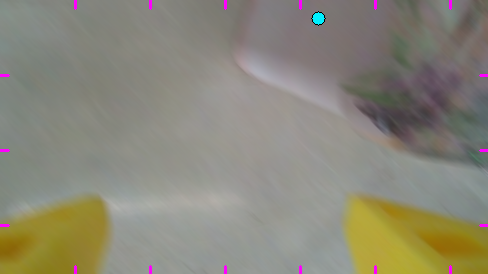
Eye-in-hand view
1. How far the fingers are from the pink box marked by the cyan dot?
0.063 m
